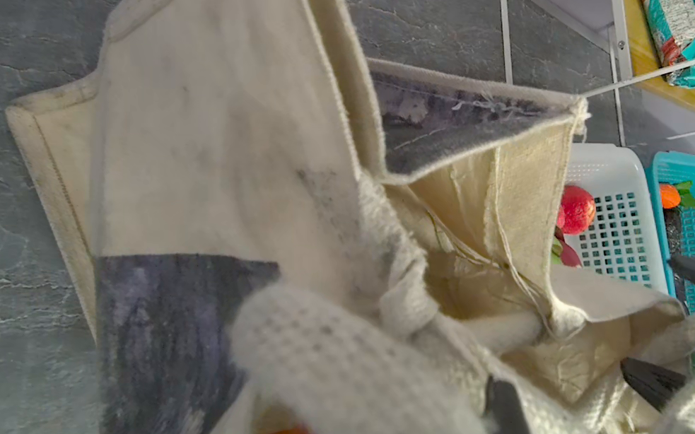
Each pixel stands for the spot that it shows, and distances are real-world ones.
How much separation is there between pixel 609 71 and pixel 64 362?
2.529 ft

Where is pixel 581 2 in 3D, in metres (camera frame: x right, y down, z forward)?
(0.360, -0.310, 0.648)

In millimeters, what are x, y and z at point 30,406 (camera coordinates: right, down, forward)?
(-168, 94, 328)

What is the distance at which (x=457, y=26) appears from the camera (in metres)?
0.528

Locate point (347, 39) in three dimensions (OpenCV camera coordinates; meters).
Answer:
(0.000, -0.035, 0.100)

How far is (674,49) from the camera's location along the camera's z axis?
42.8 centimetres

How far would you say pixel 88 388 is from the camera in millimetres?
340

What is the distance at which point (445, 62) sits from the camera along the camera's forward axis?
0.513 meters

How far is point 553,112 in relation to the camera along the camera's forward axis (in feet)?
0.452

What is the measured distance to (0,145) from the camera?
1.070 feet

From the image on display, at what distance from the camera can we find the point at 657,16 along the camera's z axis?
432 millimetres

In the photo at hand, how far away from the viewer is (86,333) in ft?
1.118

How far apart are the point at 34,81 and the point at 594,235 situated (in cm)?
56.6

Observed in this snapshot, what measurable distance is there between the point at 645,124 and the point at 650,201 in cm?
29.1

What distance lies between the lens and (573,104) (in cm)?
13.7

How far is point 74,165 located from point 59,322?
0.087 m
